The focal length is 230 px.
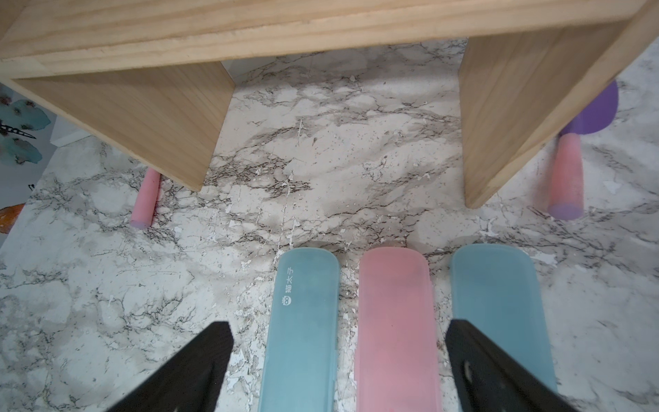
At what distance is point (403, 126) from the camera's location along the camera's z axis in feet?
1.068

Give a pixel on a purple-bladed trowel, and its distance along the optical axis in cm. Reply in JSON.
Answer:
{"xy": [570, 170], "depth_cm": 23.6}

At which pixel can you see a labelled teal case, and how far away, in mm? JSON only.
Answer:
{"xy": [303, 321], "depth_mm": 253}

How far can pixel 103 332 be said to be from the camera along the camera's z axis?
12.38 inches

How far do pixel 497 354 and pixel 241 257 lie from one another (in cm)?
29.2

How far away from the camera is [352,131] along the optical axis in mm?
340

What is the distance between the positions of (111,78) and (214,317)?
0.878ft

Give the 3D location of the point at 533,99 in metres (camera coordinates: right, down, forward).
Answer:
(0.136, -0.067, 0.153)

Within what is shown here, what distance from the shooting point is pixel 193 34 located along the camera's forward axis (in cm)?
12.3

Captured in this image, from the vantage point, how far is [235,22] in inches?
4.65

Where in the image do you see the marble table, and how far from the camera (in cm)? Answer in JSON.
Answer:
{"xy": [321, 159], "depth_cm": 33.5}

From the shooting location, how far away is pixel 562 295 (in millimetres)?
226

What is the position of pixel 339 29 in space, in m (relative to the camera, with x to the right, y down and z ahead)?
(0.005, -0.077, 0.108)

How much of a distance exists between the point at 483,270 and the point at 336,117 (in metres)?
0.264

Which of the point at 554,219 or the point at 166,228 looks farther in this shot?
the point at 166,228

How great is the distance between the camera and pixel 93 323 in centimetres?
32.2

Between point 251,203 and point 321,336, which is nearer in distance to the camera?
point 321,336

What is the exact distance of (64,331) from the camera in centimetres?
32.8

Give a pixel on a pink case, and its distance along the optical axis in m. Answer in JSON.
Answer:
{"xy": [393, 321], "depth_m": 0.239}

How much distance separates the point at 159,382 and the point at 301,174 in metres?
0.282

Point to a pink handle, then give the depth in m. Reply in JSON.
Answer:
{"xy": [145, 199], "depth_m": 0.355}

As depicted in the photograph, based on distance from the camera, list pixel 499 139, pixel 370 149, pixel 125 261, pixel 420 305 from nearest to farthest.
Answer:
pixel 499 139
pixel 420 305
pixel 370 149
pixel 125 261

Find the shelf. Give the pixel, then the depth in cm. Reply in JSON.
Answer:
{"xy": [249, 27], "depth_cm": 11.5}
